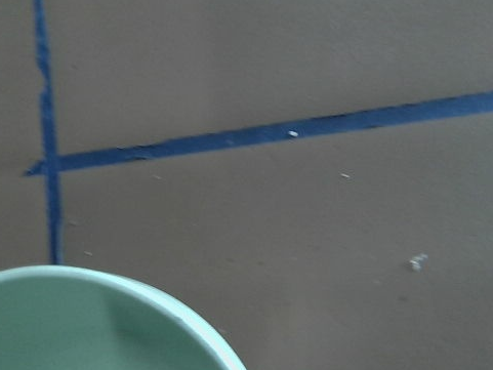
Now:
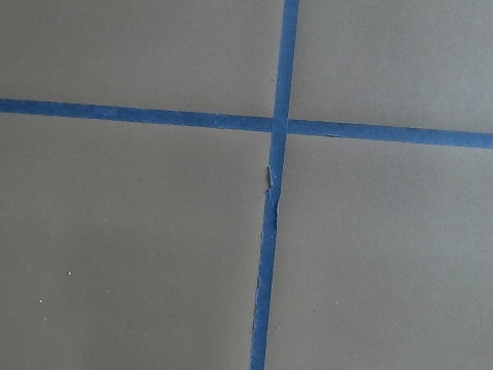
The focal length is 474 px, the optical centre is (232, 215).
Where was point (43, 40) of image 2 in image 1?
[439, 14]
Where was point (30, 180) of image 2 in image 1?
[465, 211]
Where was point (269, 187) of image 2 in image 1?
out of view
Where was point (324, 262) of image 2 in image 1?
out of view
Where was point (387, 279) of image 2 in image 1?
out of view
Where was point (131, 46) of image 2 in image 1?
out of view
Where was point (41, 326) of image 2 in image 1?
out of view
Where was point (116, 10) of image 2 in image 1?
out of view
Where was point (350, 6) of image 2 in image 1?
out of view
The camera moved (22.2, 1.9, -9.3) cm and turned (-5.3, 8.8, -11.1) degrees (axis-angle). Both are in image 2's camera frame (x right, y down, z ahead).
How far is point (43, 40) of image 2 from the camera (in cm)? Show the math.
Match in image 1: (439, 14)
Lens distortion: small
Corrected for the turn = (439, 14) rotated by (5.3, -8.8, 11.1) degrees = (401, 11)
Parallax in x = 401 − 43 = 358 px
Pixels from centre = 401 − 232 = 169 px
Depth = (focal length × move right − pixels from centre × move ahead) ÷ parallax = (474 × 22.2 − 169 × (-9.3)) ÷ 358 = (10522.8 − (-1571.7)) ÷ 358 = 12094.5 ÷ 358 = 33.8 cm
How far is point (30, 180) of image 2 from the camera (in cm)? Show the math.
Match in image 1: (465, 211)
Lens distortion: small
Corrected for the turn = (465, 211) rotated by (5.3, -8.8, 11.1) degrees = (382, 204)
Parallax in x = 382 − 30 = 352 px
Pixels from centre = 382 − 232 = 150 px
Depth = (focal length × move right − pixels from centre × move ahead) ÷ parallax = (474 × 22.2 − 150 × (-9.3)) ÷ 352 = (10522.8 − (-1395)) ÷ 352 = 11917.8 ÷ 352 = 33.9 cm
